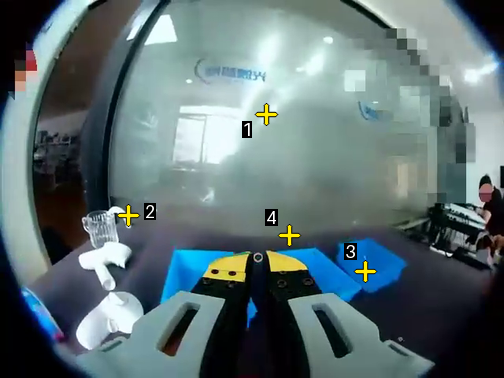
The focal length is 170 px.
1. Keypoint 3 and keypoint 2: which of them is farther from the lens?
Keypoint 2.
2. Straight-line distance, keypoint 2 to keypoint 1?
23.8 in.
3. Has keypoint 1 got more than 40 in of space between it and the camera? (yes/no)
No.
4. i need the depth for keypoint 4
22.4 in.
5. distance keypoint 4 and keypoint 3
12.7 in.
